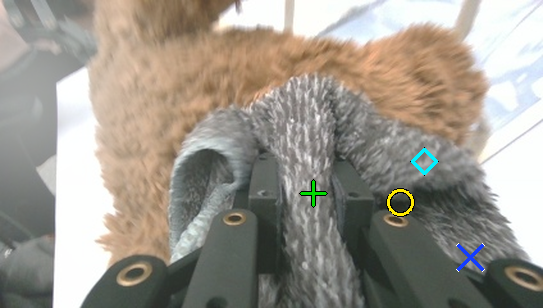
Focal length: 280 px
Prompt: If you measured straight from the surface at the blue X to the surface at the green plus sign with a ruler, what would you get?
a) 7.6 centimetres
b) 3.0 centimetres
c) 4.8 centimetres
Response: c)

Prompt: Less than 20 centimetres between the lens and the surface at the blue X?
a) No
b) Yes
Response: b)

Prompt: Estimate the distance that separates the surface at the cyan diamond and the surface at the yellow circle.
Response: 1.5 centimetres.

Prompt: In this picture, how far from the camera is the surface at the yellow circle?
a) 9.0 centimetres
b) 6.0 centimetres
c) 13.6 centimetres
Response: a)

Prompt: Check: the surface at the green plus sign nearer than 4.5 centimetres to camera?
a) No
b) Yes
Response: a)

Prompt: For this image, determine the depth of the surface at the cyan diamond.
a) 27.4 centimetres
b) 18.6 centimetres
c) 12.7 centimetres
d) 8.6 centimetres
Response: d)

